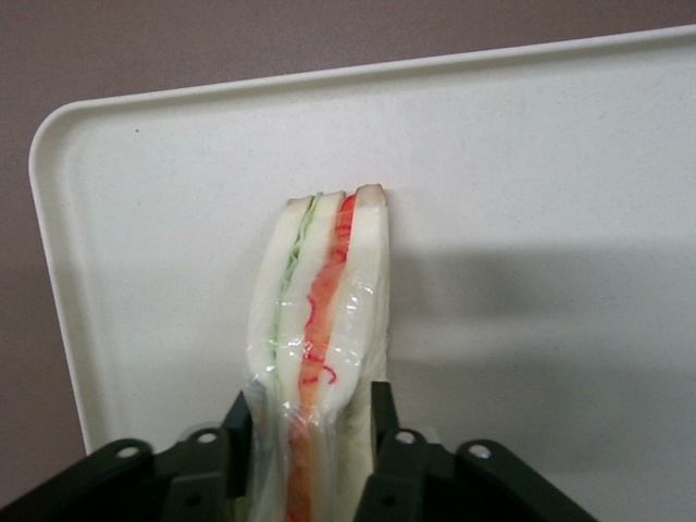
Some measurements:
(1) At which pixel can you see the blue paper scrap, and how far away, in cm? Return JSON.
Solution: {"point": null, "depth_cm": null}
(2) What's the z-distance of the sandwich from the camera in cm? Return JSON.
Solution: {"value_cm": 14.2}
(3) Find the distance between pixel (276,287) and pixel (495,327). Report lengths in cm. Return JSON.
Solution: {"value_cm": 10.5}
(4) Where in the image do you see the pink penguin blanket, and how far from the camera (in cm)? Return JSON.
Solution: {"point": null, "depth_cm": null}
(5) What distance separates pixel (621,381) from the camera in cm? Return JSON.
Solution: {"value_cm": 19.2}
